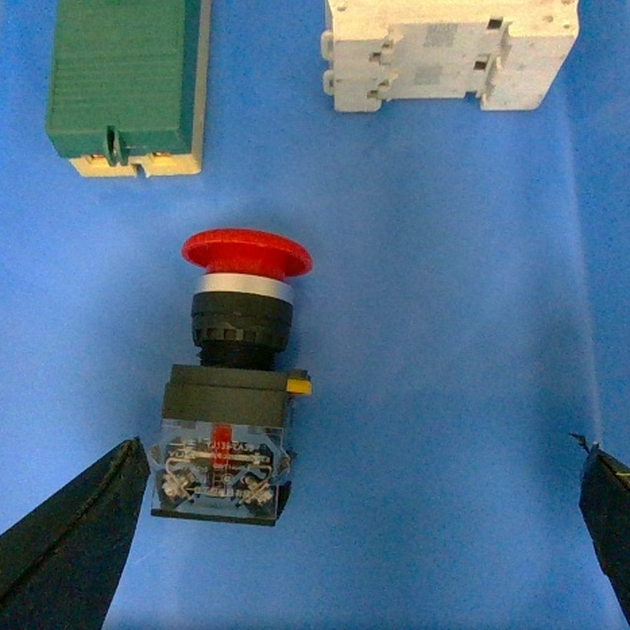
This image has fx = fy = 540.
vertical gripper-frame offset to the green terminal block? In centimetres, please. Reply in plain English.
In the gripper's frame, the green terminal block's up/down displacement from the approach line is 5.4cm up.
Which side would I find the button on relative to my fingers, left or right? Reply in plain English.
Relative to the end effector, the button falls on the left.
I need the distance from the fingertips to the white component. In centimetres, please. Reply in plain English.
The separation between the fingertips and the white component measures 13.4cm.
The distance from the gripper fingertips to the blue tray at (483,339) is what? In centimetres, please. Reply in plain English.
Distance from the claw tips to the blue tray is estimated at 8.9cm.
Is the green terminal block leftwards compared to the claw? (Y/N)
Y.
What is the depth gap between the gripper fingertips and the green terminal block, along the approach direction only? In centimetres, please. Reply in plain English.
The remaining forward travel before the fingers are even with the green terminal block is 10.6cm.
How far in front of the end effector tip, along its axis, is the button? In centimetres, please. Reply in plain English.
Along the gripper's pointing direction, the button lies ahead of the fingertips by 3.8cm.
